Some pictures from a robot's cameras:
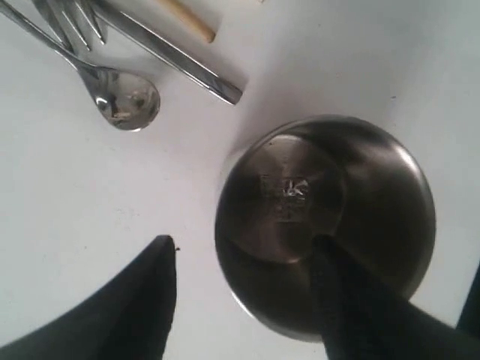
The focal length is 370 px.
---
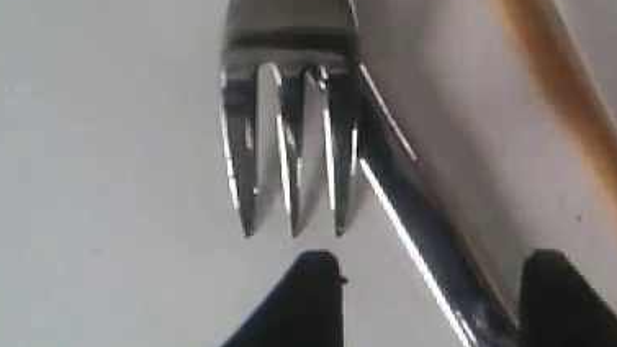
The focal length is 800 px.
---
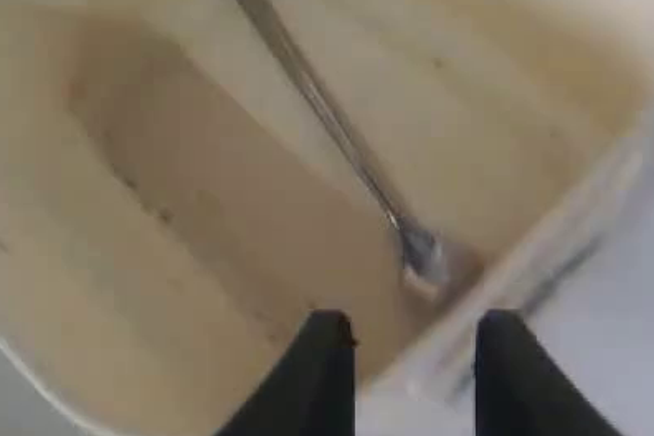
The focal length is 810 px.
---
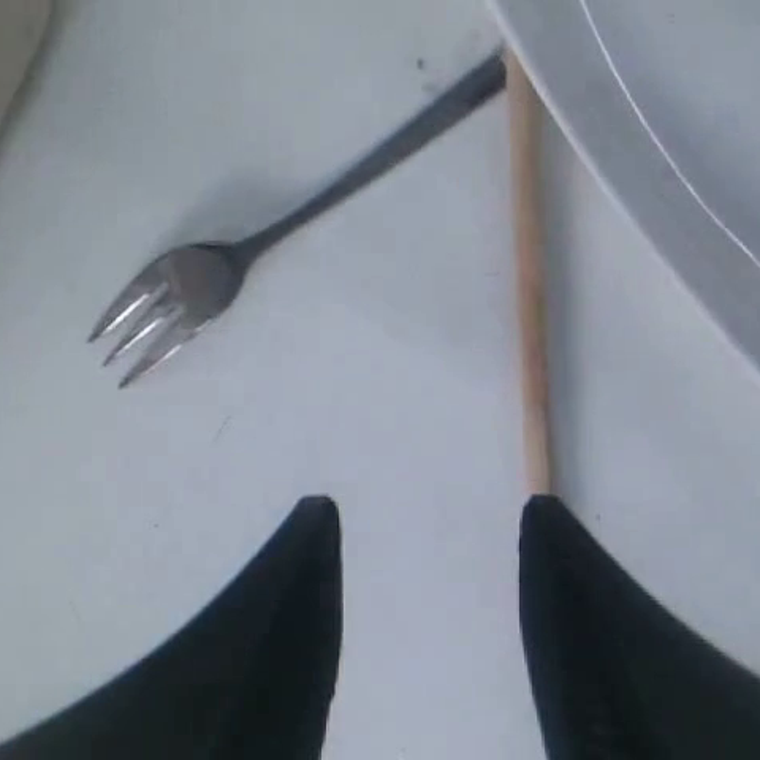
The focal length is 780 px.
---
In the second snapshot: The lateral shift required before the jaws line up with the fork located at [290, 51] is 1.0 in left.
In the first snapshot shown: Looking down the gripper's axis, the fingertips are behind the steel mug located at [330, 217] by 3.3 in.
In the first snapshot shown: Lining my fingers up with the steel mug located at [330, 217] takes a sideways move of 2.0 in right.
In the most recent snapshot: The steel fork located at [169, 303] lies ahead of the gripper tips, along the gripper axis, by 4.4 in.
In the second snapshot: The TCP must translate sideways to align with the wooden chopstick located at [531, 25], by 0.7 in right.
